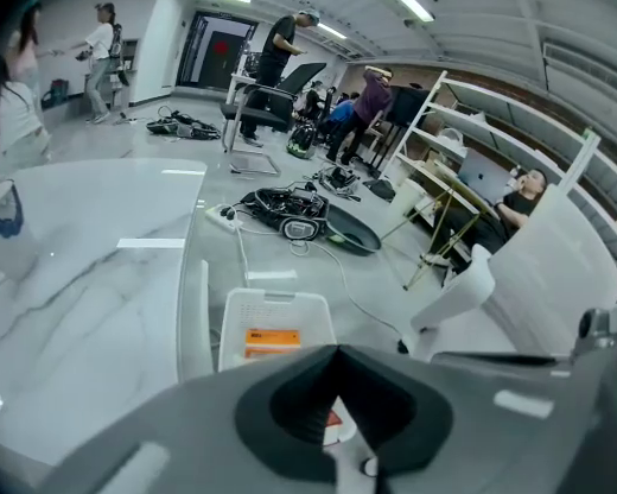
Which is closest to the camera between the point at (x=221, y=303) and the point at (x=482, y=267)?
The point at (x=482, y=267).

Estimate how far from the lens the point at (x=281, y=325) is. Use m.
~0.52m.

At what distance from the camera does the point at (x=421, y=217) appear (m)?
~2.00m.

